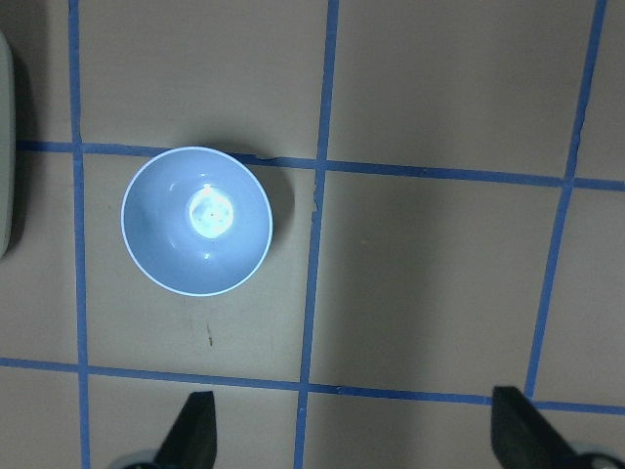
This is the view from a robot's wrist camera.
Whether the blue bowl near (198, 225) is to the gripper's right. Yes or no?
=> No.
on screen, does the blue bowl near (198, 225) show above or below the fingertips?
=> Above.
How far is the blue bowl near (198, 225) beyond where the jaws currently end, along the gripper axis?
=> 11.6 in.
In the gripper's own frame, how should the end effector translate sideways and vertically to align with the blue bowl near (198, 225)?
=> 5.1 in left; 1.4 in up.
